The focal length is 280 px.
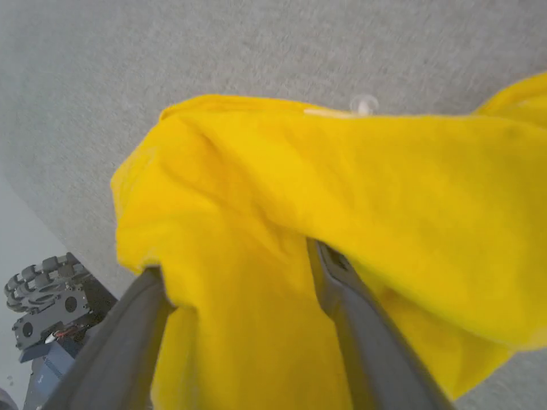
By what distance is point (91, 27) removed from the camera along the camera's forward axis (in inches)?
7.19

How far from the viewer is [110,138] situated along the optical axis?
17.0 cm

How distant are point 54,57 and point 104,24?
0.171 ft

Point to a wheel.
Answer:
(44, 279)

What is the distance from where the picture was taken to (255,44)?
0.150 metres

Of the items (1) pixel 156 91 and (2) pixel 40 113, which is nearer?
(1) pixel 156 91

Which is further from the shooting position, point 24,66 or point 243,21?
point 24,66

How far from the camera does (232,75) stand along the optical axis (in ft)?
0.497

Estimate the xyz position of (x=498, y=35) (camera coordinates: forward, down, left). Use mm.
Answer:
(127, -73, -96)

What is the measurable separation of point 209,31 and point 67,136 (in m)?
0.123

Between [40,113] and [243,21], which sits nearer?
[243,21]

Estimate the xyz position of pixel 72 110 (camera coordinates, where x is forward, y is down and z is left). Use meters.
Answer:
(0.181, -0.067, 0.142)

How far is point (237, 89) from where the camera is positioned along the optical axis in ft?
0.493

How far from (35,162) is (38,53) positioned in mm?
88

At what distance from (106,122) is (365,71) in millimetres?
156

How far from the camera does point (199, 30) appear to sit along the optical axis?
0.523 feet

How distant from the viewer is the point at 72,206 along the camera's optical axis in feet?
0.580

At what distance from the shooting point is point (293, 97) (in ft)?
0.468
